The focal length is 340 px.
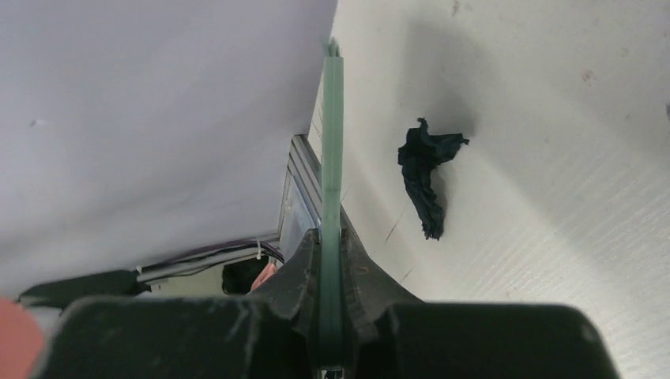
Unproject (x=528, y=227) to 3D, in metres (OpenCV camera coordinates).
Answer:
(0.114, 0.020, 0.200)

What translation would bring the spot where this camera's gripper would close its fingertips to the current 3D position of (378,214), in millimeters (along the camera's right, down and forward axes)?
(45, 5, 203)

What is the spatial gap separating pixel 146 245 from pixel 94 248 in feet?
0.249

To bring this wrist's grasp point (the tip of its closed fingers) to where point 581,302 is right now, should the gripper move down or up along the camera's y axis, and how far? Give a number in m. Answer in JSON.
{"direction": "down", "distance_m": 0.041}

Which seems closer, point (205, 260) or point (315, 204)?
point (315, 204)

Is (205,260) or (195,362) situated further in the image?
(205,260)

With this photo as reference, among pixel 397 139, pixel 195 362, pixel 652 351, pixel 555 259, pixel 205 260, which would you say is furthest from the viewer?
pixel 205 260

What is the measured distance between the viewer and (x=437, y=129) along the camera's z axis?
10.02 inches

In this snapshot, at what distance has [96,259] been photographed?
576mm

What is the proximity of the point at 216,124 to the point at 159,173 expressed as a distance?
11.5cm

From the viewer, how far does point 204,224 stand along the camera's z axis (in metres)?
0.619

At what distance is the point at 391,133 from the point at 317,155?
0.577ft

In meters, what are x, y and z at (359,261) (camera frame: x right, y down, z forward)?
(0.007, 0.020, 0.098)

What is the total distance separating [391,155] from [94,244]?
1.689ft

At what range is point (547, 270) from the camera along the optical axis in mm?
194

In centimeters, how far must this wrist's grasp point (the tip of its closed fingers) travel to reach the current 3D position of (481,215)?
12.9

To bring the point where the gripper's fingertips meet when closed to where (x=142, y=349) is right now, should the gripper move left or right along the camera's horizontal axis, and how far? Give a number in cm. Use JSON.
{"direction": "left", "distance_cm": 1.6}

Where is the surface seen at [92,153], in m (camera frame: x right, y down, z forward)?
(-0.306, -0.049, 0.424)

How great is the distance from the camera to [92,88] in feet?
1.196

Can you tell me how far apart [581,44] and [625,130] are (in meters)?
0.045

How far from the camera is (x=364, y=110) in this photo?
34.3 centimetres

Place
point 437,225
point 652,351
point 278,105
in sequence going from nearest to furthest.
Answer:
point 652,351
point 437,225
point 278,105

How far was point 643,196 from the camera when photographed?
0.148 meters

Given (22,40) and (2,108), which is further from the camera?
(2,108)

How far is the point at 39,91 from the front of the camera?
34.6cm

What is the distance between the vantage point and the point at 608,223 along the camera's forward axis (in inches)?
6.37

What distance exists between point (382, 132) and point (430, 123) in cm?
6.6
